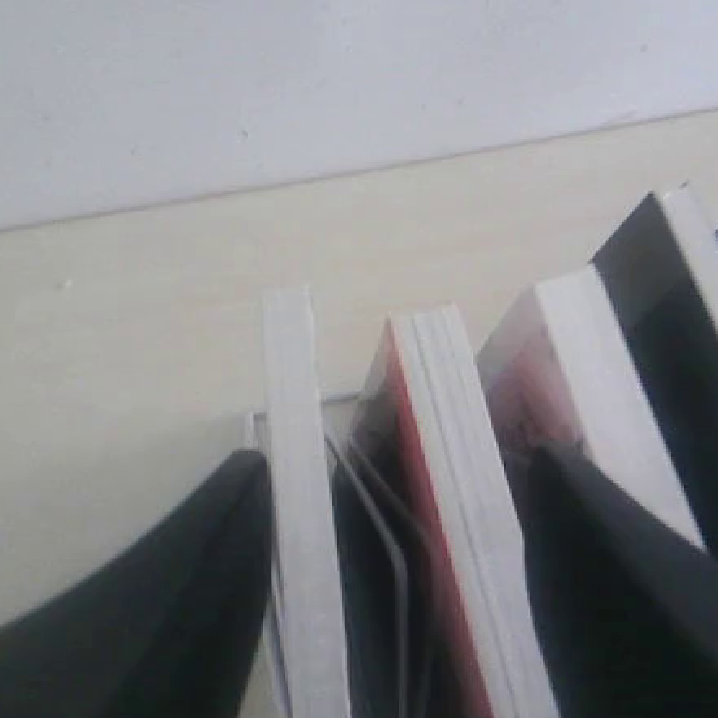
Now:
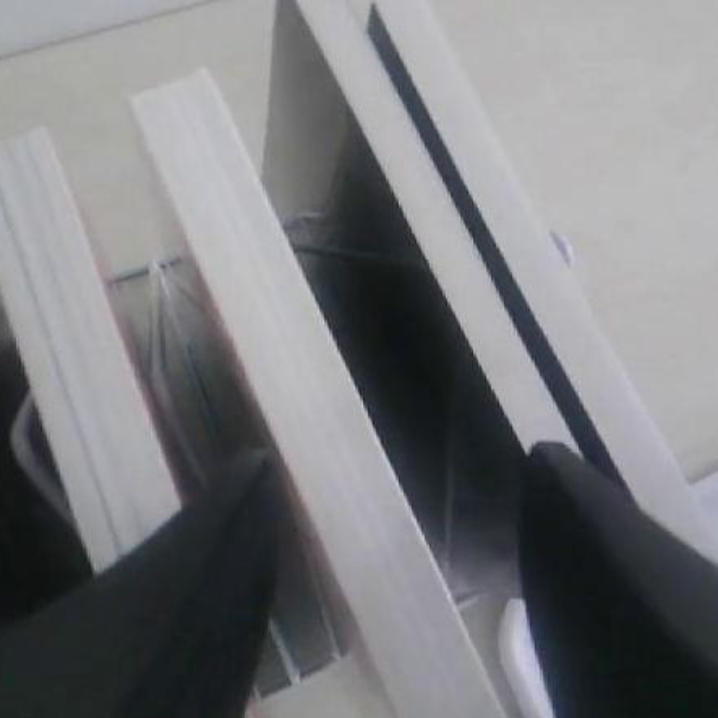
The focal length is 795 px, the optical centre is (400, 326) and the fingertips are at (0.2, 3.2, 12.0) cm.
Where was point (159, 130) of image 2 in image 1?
[555, 310]
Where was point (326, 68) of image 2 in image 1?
[681, 263]
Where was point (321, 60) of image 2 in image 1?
[678, 256]
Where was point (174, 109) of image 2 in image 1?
[566, 294]
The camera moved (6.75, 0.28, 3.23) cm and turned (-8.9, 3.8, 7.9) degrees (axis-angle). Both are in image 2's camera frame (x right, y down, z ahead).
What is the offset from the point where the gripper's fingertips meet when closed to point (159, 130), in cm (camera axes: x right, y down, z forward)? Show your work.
In image 1: (555, 310)
Lens distortion: small
Without the rotation = (555, 310) rotated by (8.9, -3.8, -7.9) degrees = (491, 168)
Shift in x = 491 - 159 = 332 px
Pixels from centre = 491 - 400 = 91 px
Depth = (focal length * move right - pixels from centre * move ahead) / shift = (795 * 6.75 - 91 * 3.23) / 332 = (5366.25 - 293.93) / 332 = 5072.32 / 332 = 15.3 cm
Right of the camera = (x - centre x) * depth / focal length = (159 - 400) * 15.3 / 795 = -4.6 cm
Down from the camera = (y - centre y) * depth / focal length = (130 - 326) * 15.3 / 795 = -3.8 cm
From the fingertips = (right, down, depth) - fingertips = (-4.6, -3.8, 15.3) - (0.2, 3.2, 12.0) = (-4.8, -7.0, 3.3) cm
Between the fingers? no
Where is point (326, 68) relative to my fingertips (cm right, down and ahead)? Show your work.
In image 1: (681, 263)
Lens distortion: small
Without the rotation = (681, 263) rotated by (8.9, -3.8, -7.9) degrees = (610, 104)
Shift in x = 610 - 326 = 284 px
Pixels from centre = 610 - 400 = 210 px
Depth = (focal length * move right - pixels from centre * move ahead) / shift = (795 * 6.75 - 210 * 3.23) / 284 = (5366.25 - 678.3) / 284 = 4687.95 / 284 = 16.5 cm
Right of the camera = (x - centre x) * depth / focal length = (326 - 400) * 16.5 / 795 = -1.5 cm
Down from the camera = (y - centre y) * depth / focal length = (68 - 326) * 16.5 / 795 = -5.4 cm
From the fingertips = (right, down, depth) - fingertips = (-1.5, -5.4, 16.5) - (0.2, 3.2, 12.0) = (-1.7, -8.6, 4.5) cm
Between the fingers? no
